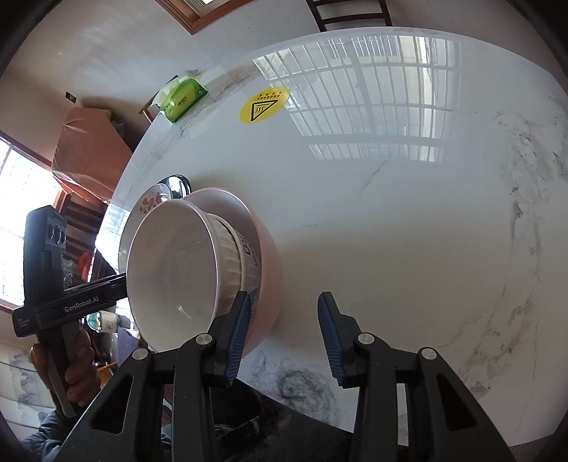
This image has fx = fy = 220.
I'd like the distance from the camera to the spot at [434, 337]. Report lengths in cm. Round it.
Approximately 13 cm.
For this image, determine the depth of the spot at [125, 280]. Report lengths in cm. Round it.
16 cm, roughly.
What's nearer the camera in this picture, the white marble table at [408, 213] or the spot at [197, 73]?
Pretty sure it's the white marble table at [408, 213].
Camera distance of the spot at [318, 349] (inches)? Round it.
Close to 7 in.
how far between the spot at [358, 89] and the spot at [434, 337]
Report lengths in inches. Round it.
Straight line: 12 in.
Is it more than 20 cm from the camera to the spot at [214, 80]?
yes
